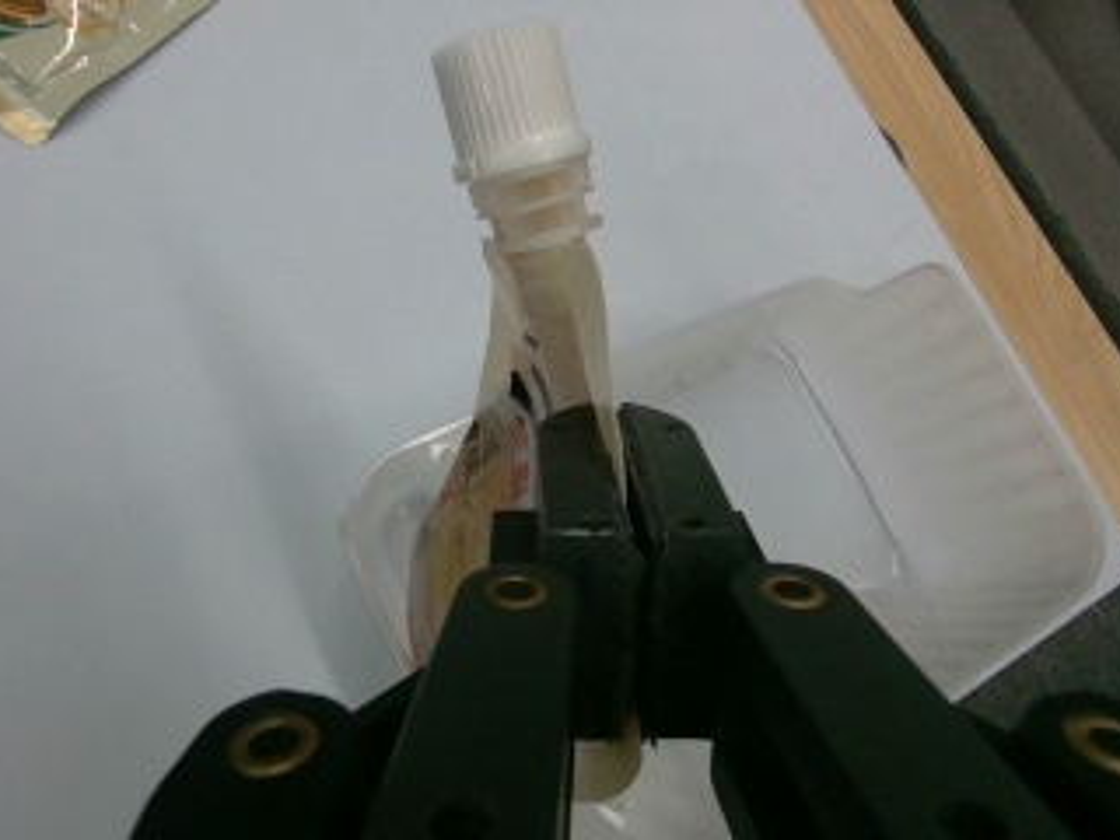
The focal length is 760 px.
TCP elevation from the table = 19 centimetres
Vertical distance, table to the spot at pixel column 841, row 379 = 2 centimetres
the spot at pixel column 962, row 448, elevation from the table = 6 centimetres
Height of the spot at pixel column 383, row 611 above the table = 0 centimetres
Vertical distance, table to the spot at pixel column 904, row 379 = 5 centimetres
